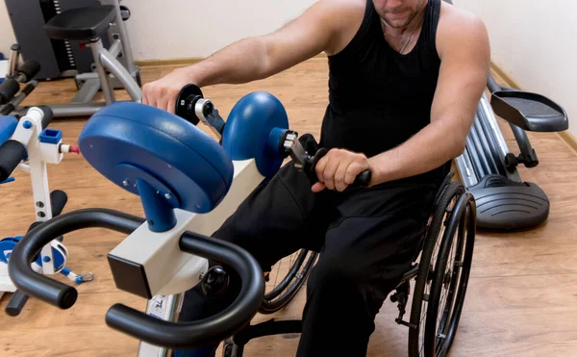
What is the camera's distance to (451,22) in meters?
1.21

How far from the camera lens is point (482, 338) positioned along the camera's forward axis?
156cm

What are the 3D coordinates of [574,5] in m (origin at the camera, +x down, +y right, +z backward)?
(-0.78, 1.28, -2.38)

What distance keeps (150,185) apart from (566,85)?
241cm

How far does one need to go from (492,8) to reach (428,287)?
227 centimetres

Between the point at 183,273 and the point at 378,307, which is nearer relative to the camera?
the point at 183,273

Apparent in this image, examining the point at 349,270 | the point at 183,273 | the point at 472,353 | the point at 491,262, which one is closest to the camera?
the point at 183,273

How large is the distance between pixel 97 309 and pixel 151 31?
2242 mm

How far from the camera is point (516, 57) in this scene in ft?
9.82

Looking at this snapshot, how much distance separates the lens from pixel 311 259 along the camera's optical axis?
1610mm

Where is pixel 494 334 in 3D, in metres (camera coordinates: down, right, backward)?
(0.46, 0.61, -1.57)

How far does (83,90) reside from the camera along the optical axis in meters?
3.11

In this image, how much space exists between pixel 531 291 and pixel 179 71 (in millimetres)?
1349

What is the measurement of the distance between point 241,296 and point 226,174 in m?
0.14

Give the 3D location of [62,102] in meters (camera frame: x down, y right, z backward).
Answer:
(-0.44, -1.31, -3.08)

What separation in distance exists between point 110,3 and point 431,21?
219 cm

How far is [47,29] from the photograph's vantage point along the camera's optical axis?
2510mm

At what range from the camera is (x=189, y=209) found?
64 centimetres

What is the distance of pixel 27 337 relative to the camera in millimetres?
1602

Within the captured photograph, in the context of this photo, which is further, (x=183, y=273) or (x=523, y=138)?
(x=523, y=138)

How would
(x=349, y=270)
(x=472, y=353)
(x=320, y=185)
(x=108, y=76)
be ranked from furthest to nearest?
1. (x=108, y=76)
2. (x=472, y=353)
3. (x=349, y=270)
4. (x=320, y=185)

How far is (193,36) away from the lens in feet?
11.4

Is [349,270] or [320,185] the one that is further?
[349,270]
